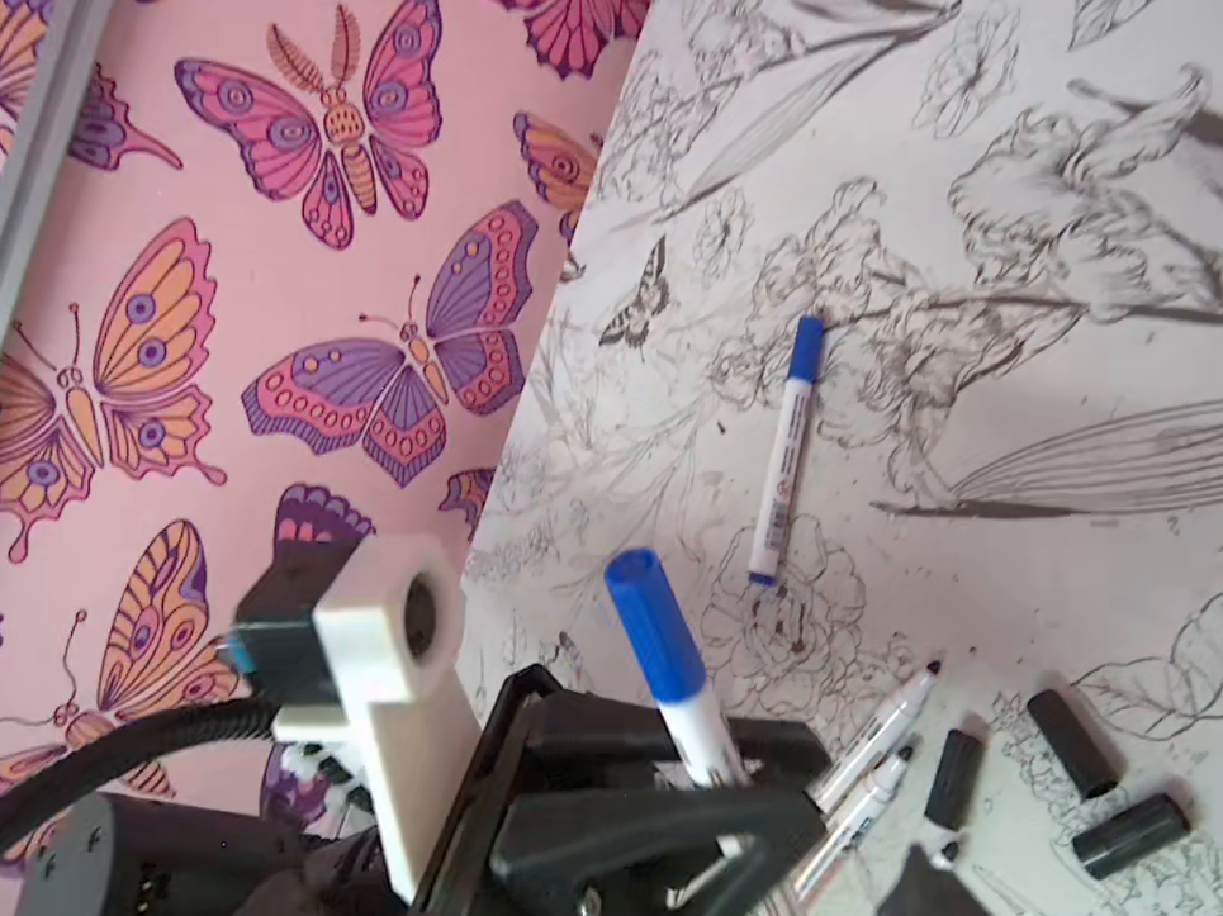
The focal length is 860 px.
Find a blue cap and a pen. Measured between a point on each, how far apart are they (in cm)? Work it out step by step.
Blue cap: pixel (636, 574), depth ≈ 18.8 cm
Pen: pixel (771, 532), depth ≈ 44.6 cm
Offset in the image plane ≈ 8.3 cm
Depth offset = 44.6 - 18.8 = 25.8 cm
Distance = sqrt(offset in the image plane^2 + depth offset^2) = sqrt(8.3^2 + 25.8^2) = 27.1 cm
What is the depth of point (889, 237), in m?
0.444
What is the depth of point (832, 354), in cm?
45.7
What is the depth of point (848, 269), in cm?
46.4
